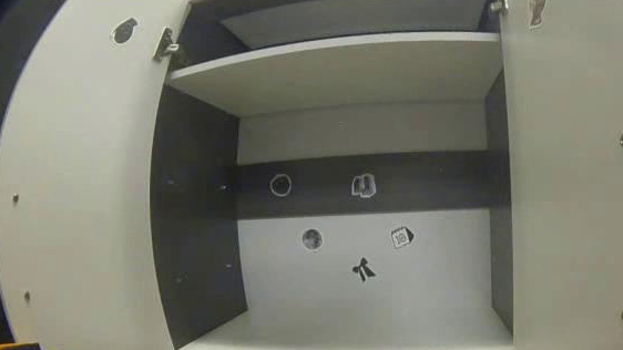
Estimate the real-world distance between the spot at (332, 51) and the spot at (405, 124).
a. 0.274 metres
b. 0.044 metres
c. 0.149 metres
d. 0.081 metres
a. 0.274 metres
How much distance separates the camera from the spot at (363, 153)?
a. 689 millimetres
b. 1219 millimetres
a. 689 millimetres
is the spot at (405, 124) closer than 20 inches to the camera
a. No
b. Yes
a. No
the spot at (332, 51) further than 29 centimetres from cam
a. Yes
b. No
a. Yes
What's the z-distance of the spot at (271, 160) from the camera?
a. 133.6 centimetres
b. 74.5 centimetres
b. 74.5 centimetres
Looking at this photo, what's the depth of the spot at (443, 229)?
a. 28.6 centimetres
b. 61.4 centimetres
b. 61.4 centimetres
